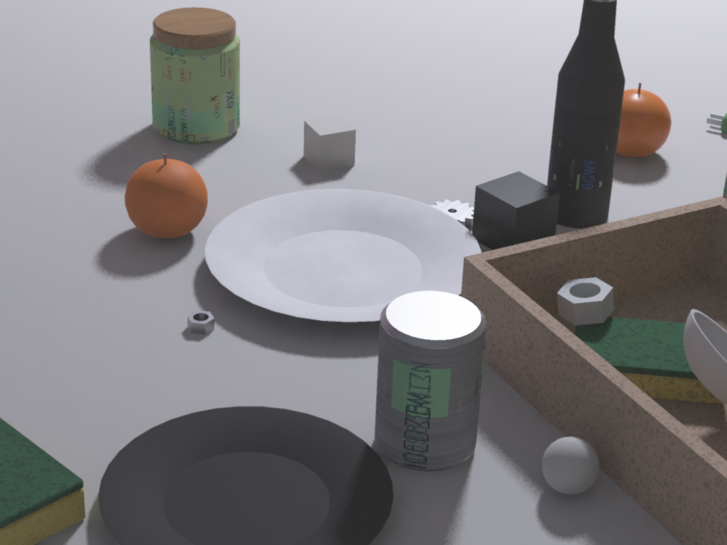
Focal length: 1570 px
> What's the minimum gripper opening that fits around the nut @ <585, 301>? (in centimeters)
about 4.3cm
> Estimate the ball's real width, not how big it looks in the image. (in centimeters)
about 3.9cm
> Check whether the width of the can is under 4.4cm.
nope
